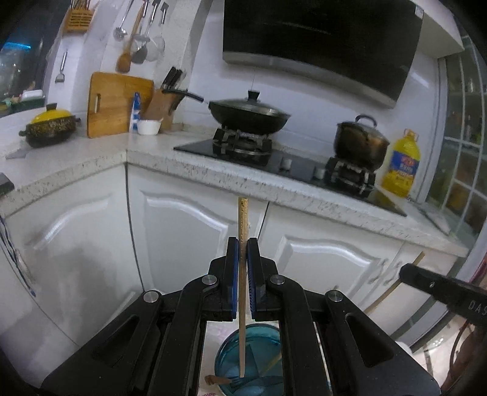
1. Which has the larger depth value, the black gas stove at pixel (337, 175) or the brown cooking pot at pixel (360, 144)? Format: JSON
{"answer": "black gas stove"}
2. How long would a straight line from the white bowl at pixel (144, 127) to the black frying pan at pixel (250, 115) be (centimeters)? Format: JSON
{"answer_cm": 45.3}
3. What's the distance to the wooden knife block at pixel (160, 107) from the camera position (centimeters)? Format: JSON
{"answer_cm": 73.4}
